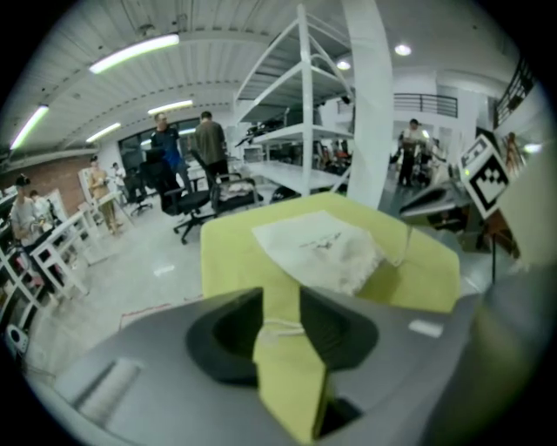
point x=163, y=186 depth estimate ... 118.7cm
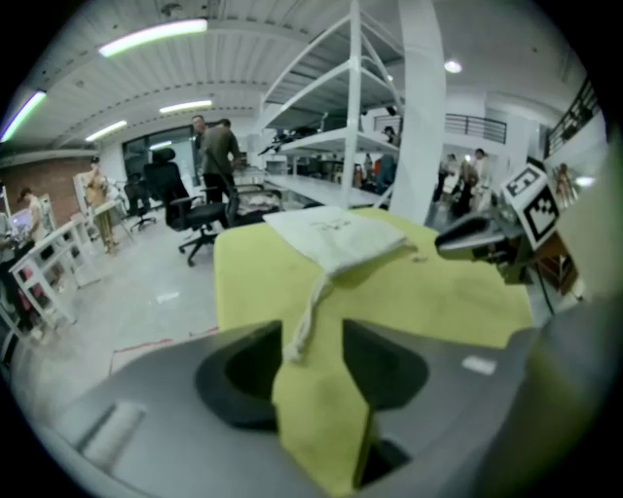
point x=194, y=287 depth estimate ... 99.8cm
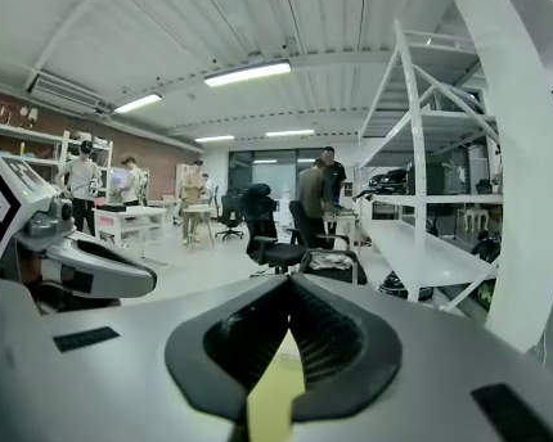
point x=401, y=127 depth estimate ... 84.8cm
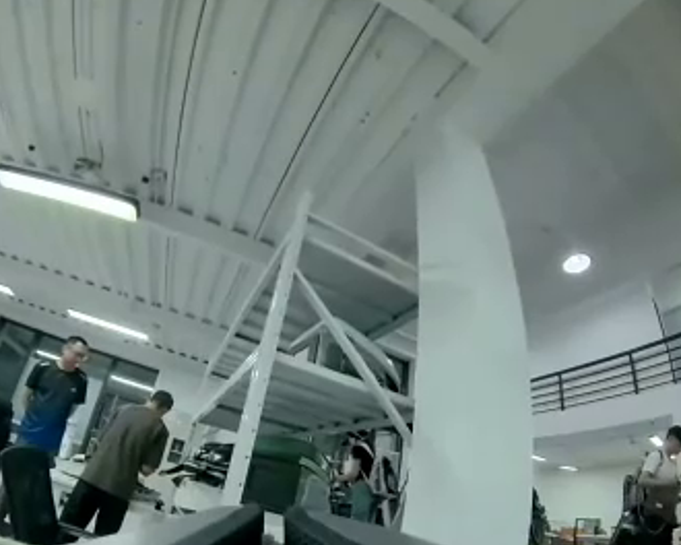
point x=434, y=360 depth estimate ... 83.7cm
